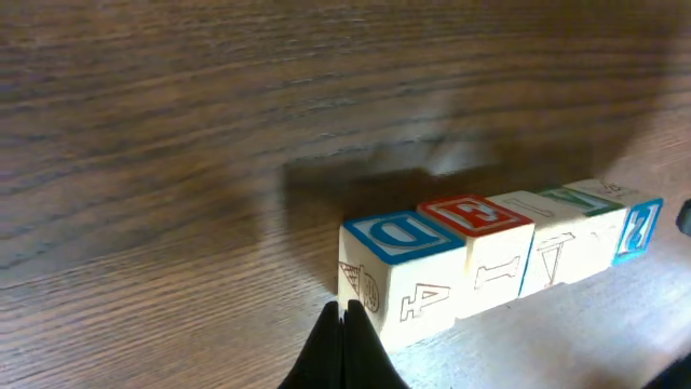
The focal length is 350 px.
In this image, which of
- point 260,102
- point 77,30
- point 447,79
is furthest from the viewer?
point 447,79

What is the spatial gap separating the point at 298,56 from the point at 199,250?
61 millimetres

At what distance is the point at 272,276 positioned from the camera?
113 mm

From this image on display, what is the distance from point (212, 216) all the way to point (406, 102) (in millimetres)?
70

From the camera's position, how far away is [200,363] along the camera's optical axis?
0.111m

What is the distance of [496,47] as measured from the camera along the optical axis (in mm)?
125

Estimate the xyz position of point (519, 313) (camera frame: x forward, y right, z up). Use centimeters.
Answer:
(19.2, 9.6, -6.6)

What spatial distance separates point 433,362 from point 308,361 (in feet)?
0.414

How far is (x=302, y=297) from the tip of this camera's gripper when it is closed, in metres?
0.029

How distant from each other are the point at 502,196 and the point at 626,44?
9.4cm

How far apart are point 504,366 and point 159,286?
0.196 metres

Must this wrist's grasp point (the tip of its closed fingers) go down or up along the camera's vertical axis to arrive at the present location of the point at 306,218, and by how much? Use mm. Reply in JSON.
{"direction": "up", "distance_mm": 26}

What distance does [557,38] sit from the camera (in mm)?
138

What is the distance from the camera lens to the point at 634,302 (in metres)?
0.267

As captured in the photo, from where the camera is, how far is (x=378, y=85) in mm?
109

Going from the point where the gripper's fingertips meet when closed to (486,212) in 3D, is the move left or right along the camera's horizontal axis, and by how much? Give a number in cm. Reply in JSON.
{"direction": "right", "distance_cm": 5.2}

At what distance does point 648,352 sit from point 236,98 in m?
0.424

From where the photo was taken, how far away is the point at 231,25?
86 mm

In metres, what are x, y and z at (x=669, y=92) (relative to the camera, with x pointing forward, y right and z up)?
(0.191, 0.179, 0.057)

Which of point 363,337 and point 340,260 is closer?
point 363,337

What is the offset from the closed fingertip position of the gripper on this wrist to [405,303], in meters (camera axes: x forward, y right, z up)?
(0.004, 0.018, 0.003)

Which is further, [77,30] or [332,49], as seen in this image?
[332,49]

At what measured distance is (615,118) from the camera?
175mm

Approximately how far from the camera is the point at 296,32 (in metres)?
0.093

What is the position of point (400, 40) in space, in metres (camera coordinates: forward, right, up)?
(0.108, 0.017, 0.048)

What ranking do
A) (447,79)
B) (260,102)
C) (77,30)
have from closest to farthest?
(77,30) < (260,102) < (447,79)

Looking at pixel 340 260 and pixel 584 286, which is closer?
pixel 340 260
